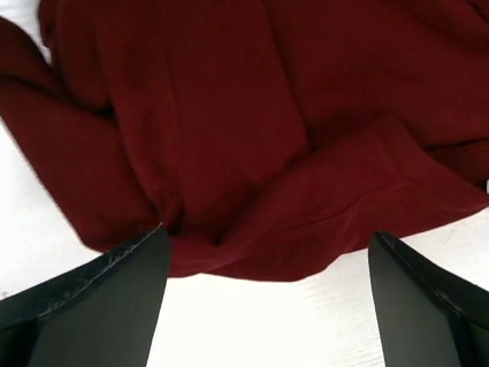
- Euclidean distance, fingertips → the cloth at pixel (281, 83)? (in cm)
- about 9.3 cm
